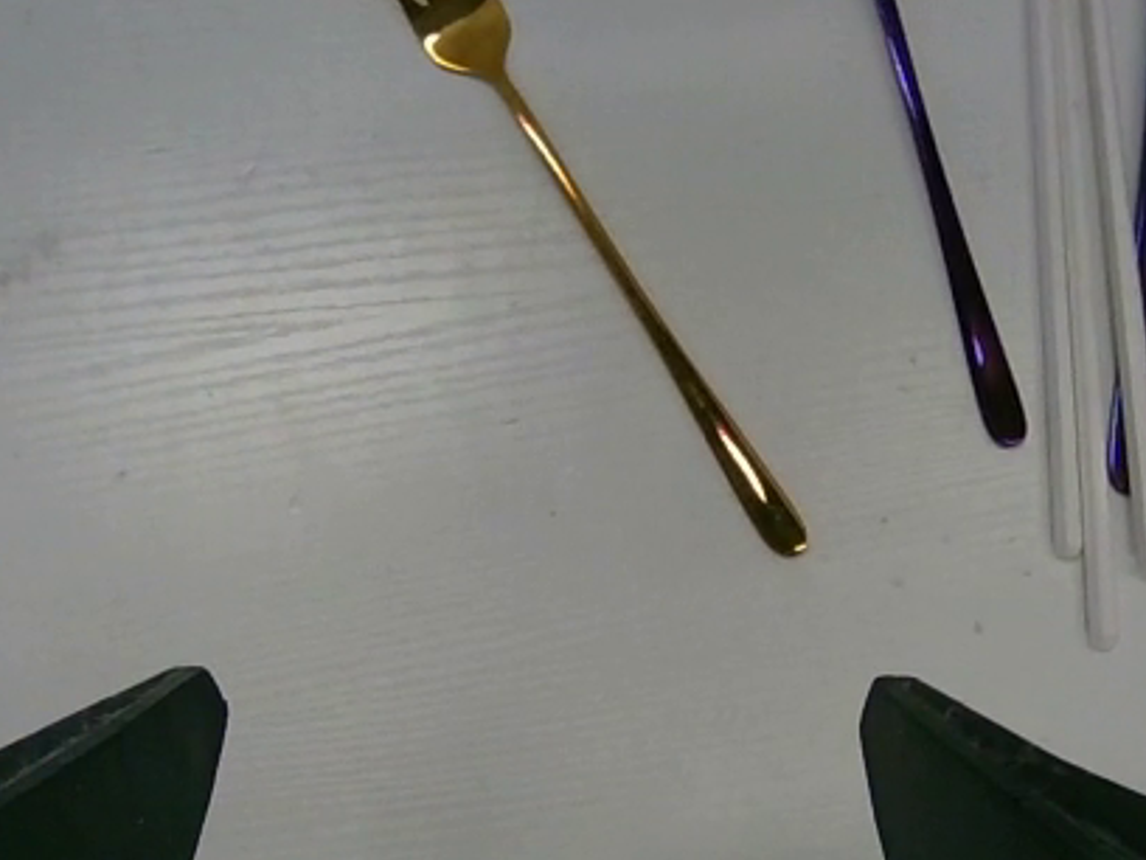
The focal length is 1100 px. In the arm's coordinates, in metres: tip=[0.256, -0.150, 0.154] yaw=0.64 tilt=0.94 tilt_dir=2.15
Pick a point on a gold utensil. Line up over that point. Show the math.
Gold utensil: at (459, 18)
Going straight down, the gripper lands at: (518, 665)
Gap right in the picture: about -0.017 m
Gap up in the picture: about 0.171 m
Picture right, in the arm's axes = (cos(yaw), sin(yaw)) = (cos(0.64), sin(0.64)) = (0.802, 0.597)
Picture up, in the arm's axes = (-sin(yaw), cos(yaw)) = (-0.597, 0.802)
Move = gap right * picture right + gap up * picture up = -0.017 * (0.802, 0.597) + 0.171 * (-0.597, 0.802) = (-0.116, 0.127) m
Goal = tip + move = (0.256, -0.150) + (-0.116, 0.127) = (0.140, -0.023) m
Length of the move = sqrt((-0.116)^2 + 0.127^2) = 0.172 m
Lined up already (within 0.02 m)? 0.172 >= 0.02, so no
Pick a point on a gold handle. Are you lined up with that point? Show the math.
Gold handle: at (765, 498)
Going straight down, the gripper lands at: (518, 665)
Gap right in the picture: about 0.065 m
Gap up in the picture: about 0.044 m
Picture right, in the arm's axes = (cos(yaw), sin(yaw)) = (cos(0.64), sin(0.64)) = (0.802, 0.597)
Picture up, in the arm's axes = (-sin(yaw), cos(yaw)) = (-0.597, 0.802)
Move = gap right * picture right + gap up * picture up = 0.065 * (0.802, 0.597) + 0.044 * (-0.597, 0.802) = (0.026, 0.074) m
Goal = tip + move = (0.256, -0.150) + (0.026, 0.074) = (0.282, -0.076) m
Length of the move = sqrt(0.026^2 + 0.074^2) = 0.078 m
Lined up (within 0.02 m)? 0.078 >= 0.02, so no
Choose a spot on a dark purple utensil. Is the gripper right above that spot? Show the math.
Dark purple utensil: at (995, 386)
Going straight down, the gripper lands at: (518, 665)
Gap right in the picture: about 0.128 m
Gap up in the picture: about 0.074 m
Picture right, in the arm's axes = (cos(yaw), sin(yaw)) = (cos(0.64), sin(0.64)) = (0.802, 0.597)
Picture up, in the arm's axes = (-sin(yaw), cos(yaw)) = (-0.597, 0.802)
Move = gap right * picture right + gap up * picture up = 0.128 * (0.802, 0.597) + 0.074 * (-0.597, 0.802) = (0.058, 0.136) m
Goal = tip + move = (0.256, -0.150) + (0.058, 0.136) = (0.314, -0.014) m
Length of the move = sqrt(0.058^2 + 0.136^2) = 0.148 m
Lined up (within 0.02 m)? 0.148 >= 0.02, so no
